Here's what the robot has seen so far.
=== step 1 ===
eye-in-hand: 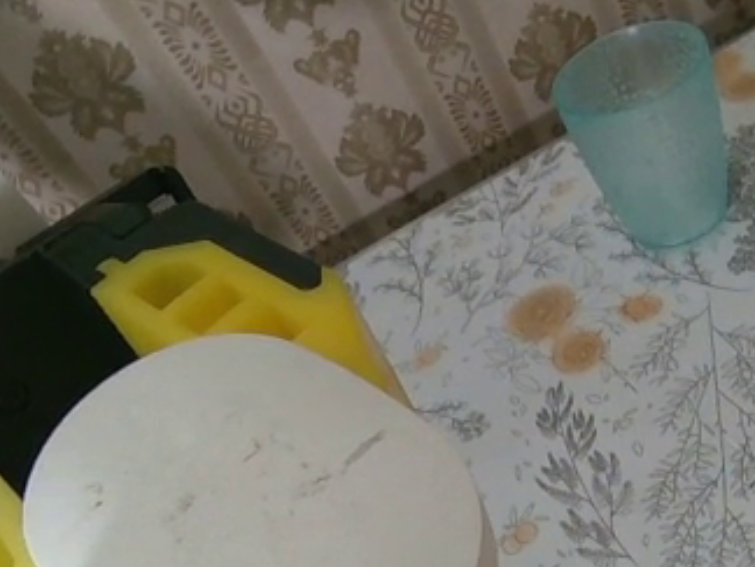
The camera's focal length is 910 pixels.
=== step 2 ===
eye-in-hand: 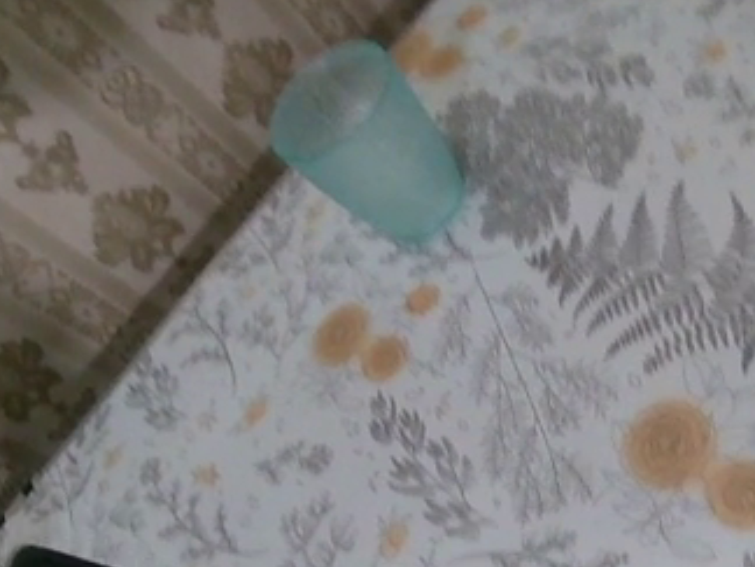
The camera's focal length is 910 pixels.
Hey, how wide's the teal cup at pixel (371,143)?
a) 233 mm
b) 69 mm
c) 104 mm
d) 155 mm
b) 69 mm
